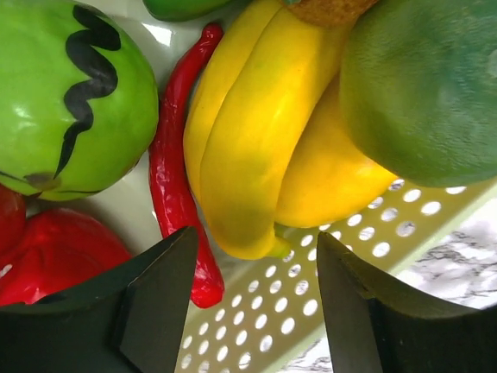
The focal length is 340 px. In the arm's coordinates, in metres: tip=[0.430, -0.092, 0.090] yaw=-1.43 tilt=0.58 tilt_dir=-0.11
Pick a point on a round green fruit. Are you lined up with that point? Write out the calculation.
Round green fruit: pixel (73, 87)
Where the gripper would land: (253, 235)
Gap right in the picture ~ -0.060 m
Gap up in the picture ~ 0.065 m
Picture right, in the arm's axes = (cos(yaw), sin(yaw)) = (cos(-1.43), sin(-1.43)) = (0.140, -0.990)
Picture up, in the arm's axes = (-sin(yaw), cos(yaw)) = (0.990, 0.140)
Move = gap right * picture right + gap up * picture up = -0.060 * (0.140, -0.990) + 0.065 * (0.990, 0.140) = (0.056, 0.068) m
New position = tip + move = (0.430, -0.092) + (0.056, 0.068) = (0.486, -0.024) m
Distance to move = sqrt(0.056**2 + 0.068**2) = 0.088 m
Lined up (within 0.02 m)? 0.088 >= 0.02, so no
